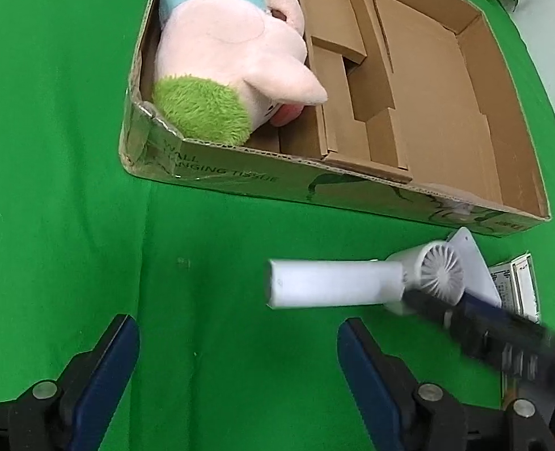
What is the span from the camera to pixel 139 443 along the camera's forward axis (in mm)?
191

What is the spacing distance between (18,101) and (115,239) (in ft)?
0.408

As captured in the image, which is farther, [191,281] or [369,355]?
[191,281]

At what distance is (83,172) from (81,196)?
1.6 centimetres

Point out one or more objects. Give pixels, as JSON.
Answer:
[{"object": "plush pig toy", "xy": [231, 45]}]

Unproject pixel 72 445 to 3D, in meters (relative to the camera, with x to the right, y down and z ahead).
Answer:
(-0.045, 0.051, 0.058)

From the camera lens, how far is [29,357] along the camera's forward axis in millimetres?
164

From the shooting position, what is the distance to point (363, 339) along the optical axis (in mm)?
104

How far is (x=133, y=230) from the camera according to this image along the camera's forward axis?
22.2 cm

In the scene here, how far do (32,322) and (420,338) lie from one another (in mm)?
295

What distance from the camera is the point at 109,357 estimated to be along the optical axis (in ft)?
0.283

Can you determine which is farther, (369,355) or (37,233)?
(37,233)

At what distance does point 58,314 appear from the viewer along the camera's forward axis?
0.182 meters

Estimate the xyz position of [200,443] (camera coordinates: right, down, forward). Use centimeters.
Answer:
(-4.9, 15.3, 20.7)

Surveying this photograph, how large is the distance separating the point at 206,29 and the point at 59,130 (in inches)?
4.97

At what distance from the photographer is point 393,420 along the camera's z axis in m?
0.073

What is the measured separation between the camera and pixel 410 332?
27.2cm

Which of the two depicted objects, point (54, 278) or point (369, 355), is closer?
point (369, 355)
